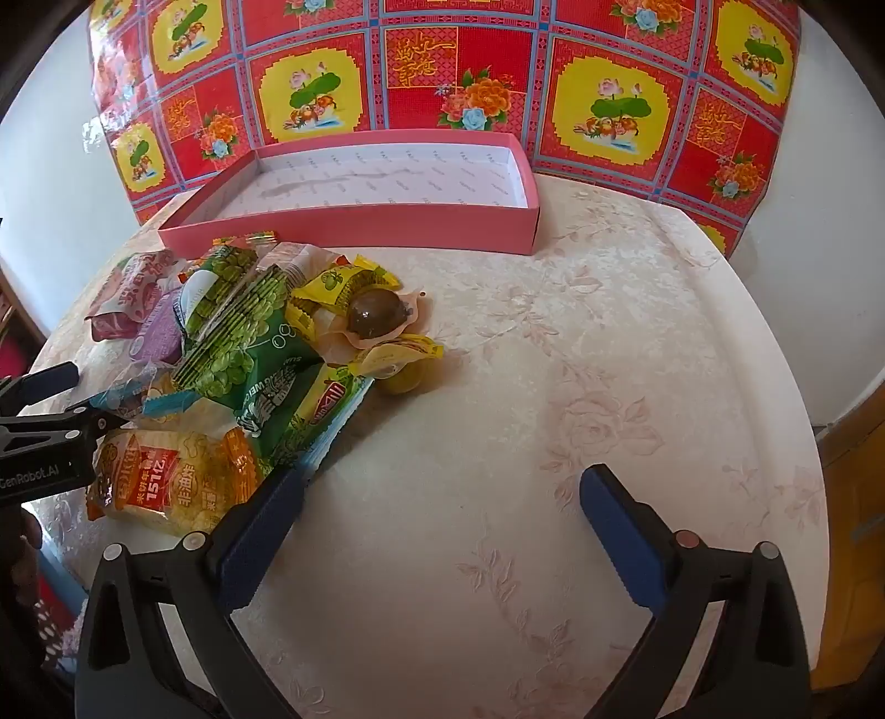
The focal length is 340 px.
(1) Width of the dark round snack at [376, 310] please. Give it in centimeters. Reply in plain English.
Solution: The true width of the dark round snack at [376, 310] is 2.6 cm.
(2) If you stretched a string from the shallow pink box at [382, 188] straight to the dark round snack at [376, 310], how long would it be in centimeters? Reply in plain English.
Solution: Straight-line distance, the shallow pink box at [382, 188] to the dark round snack at [376, 310]: 16.2 cm.
